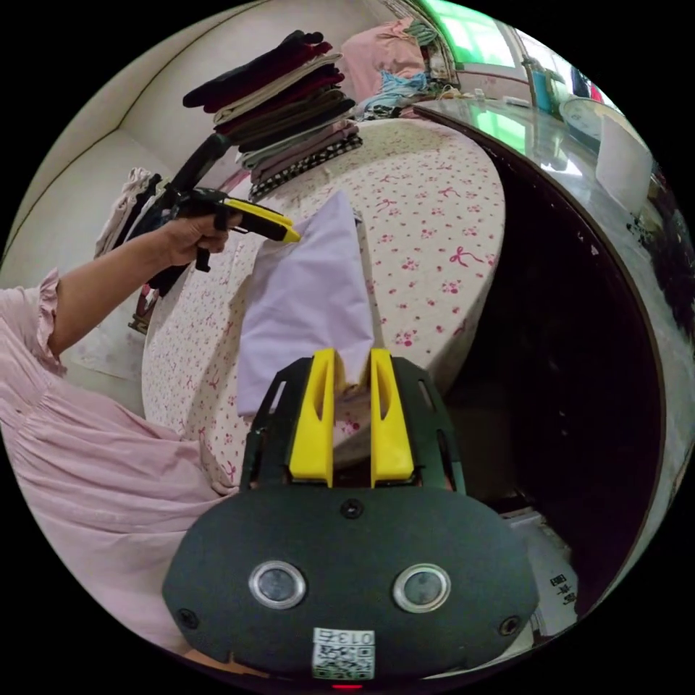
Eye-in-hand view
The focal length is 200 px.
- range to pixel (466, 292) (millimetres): 210
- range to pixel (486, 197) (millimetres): 229
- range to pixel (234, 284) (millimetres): 434
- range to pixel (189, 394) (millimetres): 392
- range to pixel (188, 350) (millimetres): 451
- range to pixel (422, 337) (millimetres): 218
